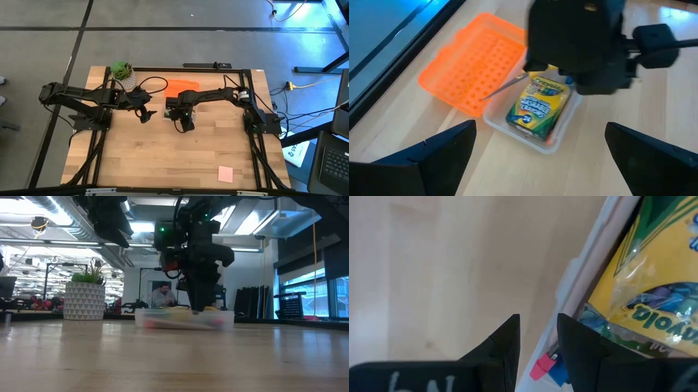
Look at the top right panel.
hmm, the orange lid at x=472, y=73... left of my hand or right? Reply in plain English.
From what I can see, left.
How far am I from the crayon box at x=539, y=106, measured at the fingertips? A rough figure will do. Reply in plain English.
200 millimeters in a straight line.
